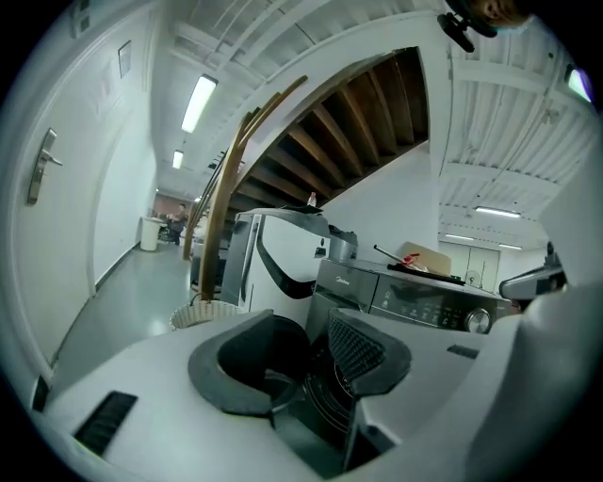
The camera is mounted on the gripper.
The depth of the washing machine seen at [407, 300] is 29.6 cm.
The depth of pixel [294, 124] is 96.6 cm.
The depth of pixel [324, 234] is 92.9 cm.
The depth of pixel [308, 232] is 79.7 cm.
